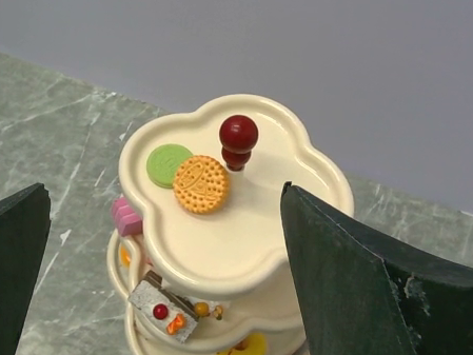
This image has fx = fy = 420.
What camera-frame translation would place the orange biscuit at (200, 186) exactly where the green biscuit at (168, 156) is (left/right, up/down, forward/back)? (Unit: m) Round it. Use signs: + is right and up and forward.
[-0.03, 0.02, 0.04]
Does the orange biscuit at (200, 186) measure narrower than 0.09 m?
yes
